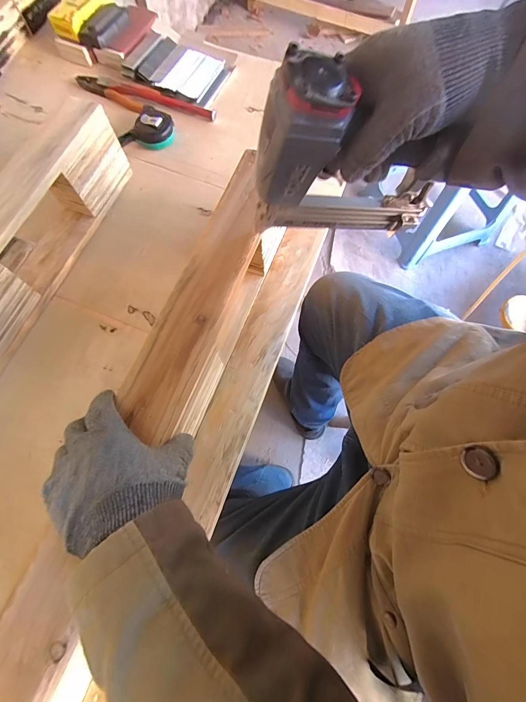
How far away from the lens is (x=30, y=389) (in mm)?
450

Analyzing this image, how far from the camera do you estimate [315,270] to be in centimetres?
121.2

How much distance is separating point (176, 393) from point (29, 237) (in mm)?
406

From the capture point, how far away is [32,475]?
0.42 metres

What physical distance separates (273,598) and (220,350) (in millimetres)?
322

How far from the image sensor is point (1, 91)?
63.0 centimetres

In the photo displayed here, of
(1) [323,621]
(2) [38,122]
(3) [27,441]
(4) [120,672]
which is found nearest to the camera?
(4) [120,672]

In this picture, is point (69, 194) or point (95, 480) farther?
point (69, 194)

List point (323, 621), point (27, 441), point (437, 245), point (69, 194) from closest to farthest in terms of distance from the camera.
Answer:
point (323, 621), point (27, 441), point (69, 194), point (437, 245)

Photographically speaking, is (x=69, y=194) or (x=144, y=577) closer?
(x=144, y=577)

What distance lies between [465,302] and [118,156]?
1111mm

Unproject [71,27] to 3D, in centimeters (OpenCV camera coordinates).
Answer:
(-35.2, -59.3, 60.8)

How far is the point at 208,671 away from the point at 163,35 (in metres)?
0.94

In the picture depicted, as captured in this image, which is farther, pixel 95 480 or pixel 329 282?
pixel 329 282

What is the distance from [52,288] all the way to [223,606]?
1.575 feet

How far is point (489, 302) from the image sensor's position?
1141 mm

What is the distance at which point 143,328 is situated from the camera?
491 mm

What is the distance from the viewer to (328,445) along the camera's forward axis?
3.309 feet

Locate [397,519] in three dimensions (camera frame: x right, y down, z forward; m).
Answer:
(0.110, 0.138, 0.271)

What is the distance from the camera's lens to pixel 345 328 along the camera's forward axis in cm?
60.9

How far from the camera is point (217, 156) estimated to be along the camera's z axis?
1.919 ft

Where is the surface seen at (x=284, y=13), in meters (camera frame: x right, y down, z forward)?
(0.090, -1.423, 1.401)

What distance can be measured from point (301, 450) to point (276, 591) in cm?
59.6
